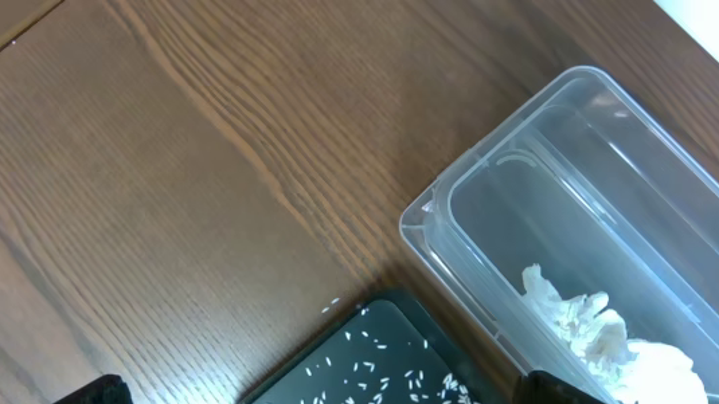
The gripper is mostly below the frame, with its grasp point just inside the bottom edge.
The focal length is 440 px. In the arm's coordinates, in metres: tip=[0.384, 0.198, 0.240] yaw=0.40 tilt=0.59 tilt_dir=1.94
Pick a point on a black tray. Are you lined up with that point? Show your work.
Black tray: pixel (387, 336)
Spot straight below the gripper: (311, 325)
Offset right in the image ≈ 0.059 m
Offset up in the image ≈ -0.007 m
Image right, in the arm's axes = (cos(yaw), sin(yaw)) = (cos(0.40), sin(0.40)) = (0.921, 0.389)
Image up, in the arm's axes = (-sin(yaw), cos(yaw)) = (-0.389, 0.921)
Move = offset right × image right + offset up × image up = 0.059 × (0.921, 0.389) + (-0.007) × (-0.389, 0.921) = (0.057, 0.017) m
Goal = tip + move = (0.384, 0.198) + (0.057, 0.017) = (0.441, 0.215) m
Distance to move = √(0.057² + 0.017²) = 0.059 m
Lined up (within 0.02 m)? 0.059 ≥ 0.02, so no
